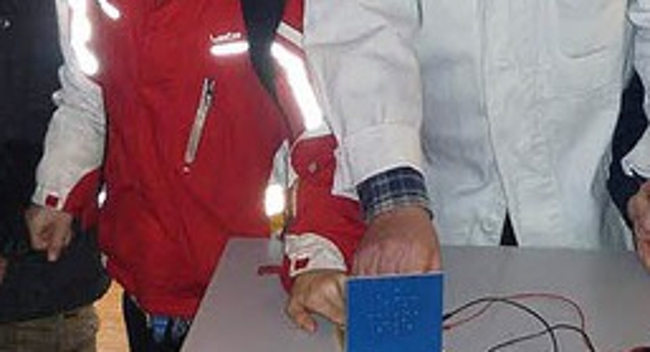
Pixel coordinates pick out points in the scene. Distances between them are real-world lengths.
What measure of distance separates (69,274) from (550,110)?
2.54 ft

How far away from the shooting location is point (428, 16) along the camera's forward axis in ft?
6.73

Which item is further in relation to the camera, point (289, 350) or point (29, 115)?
point (29, 115)

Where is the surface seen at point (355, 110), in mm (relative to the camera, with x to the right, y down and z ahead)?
(35, -76, 1980)

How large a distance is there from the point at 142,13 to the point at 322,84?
31 centimetres

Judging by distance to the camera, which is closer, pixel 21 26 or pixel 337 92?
pixel 337 92

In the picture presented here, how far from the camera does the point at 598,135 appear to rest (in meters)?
2.09

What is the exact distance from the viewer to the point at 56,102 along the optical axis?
238 cm

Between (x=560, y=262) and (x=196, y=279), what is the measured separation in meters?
0.48

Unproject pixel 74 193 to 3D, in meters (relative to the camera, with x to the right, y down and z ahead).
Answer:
(-0.34, 0.02, 2.33)

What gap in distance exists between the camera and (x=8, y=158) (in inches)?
95.4

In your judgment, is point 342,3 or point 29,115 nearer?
point 342,3

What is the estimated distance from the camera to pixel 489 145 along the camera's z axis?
208 cm

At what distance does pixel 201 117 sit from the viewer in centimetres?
218

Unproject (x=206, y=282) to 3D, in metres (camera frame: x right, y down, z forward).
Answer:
(-0.15, 0.14, 2.24)

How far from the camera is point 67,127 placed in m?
2.32

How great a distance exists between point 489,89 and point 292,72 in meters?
0.24

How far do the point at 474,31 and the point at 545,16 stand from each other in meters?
0.08

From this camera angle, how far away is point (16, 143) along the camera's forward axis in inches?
95.1

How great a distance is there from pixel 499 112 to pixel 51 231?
2.19 ft

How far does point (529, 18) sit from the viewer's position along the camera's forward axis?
2.02m
